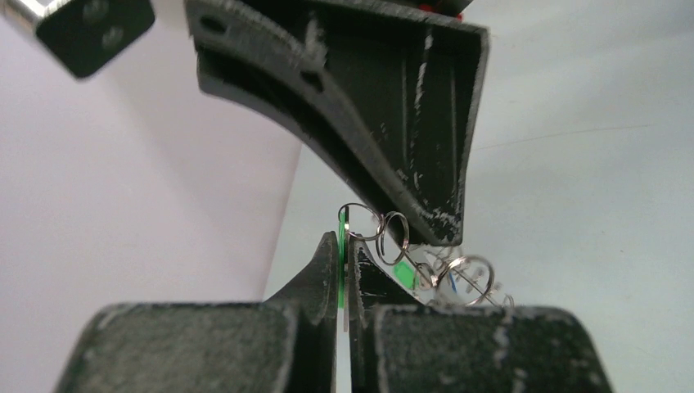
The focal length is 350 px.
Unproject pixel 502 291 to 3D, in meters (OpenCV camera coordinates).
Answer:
(0.167, 0.102, 0.382)

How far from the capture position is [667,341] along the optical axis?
10.95 inches

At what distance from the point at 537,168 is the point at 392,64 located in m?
0.333

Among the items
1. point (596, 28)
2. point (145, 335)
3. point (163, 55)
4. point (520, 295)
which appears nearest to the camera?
point (145, 335)

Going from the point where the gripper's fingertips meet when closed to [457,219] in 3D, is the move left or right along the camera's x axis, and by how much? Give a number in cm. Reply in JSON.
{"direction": "right", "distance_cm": 4.2}

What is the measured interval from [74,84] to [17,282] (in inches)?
11.62

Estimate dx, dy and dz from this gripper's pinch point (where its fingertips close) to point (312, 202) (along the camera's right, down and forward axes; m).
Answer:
(-0.072, -0.008, 0.545)

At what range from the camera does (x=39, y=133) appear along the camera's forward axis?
501 mm

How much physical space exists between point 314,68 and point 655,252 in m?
0.345

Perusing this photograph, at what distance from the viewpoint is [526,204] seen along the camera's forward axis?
392 mm

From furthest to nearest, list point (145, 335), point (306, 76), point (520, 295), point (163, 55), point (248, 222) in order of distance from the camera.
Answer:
1. point (248, 222)
2. point (163, 55)
3. point (520, 295)
4. point (306, 76)
5. point (145, 335)

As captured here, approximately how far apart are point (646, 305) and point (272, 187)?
621 millimetres

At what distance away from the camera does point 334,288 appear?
8.9 cm

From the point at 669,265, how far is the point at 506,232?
5.58 inches

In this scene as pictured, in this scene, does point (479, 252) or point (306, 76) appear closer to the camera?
point (306, 76)

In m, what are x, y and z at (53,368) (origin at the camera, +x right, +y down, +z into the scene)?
(-0.430, 0.250, 0.507)

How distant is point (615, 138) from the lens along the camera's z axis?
1.141 ft

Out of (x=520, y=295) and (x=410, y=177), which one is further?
(x=520, y=295)

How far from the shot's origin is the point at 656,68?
341mm

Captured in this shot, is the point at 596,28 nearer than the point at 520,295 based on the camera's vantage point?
No

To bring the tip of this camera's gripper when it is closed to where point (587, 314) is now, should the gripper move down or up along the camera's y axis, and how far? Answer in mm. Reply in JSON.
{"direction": "down", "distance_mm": 89}

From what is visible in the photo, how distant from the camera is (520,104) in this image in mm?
434

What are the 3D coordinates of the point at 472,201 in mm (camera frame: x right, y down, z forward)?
(155, 5, 443)

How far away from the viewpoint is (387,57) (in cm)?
12.5

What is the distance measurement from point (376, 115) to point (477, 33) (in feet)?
0.151

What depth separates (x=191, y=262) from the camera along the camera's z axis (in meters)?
0.635

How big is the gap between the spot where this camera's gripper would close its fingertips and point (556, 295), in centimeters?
29.3
